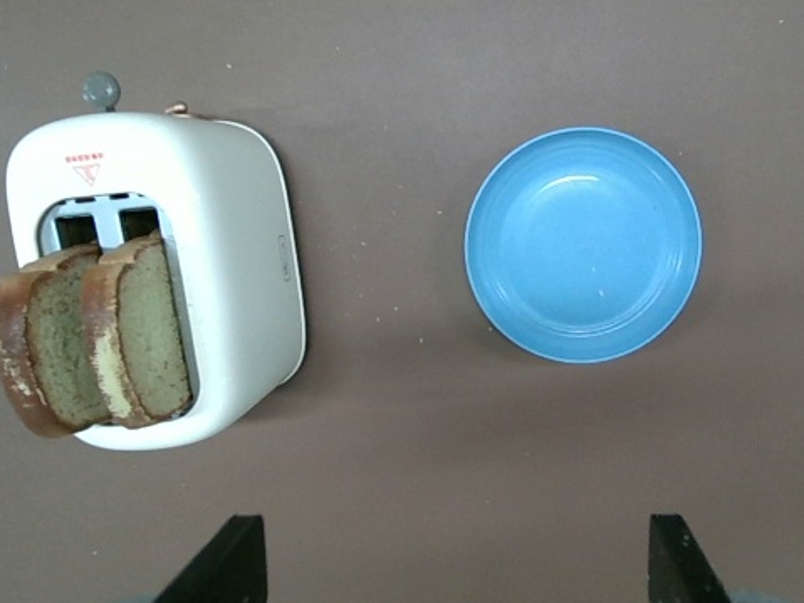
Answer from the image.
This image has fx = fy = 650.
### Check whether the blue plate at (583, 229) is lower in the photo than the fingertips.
no

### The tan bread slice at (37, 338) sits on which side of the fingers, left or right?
left

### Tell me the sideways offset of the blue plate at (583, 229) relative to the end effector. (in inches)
right: 3.2

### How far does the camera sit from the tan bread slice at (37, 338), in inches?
14.0

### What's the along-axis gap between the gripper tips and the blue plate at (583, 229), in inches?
15.9

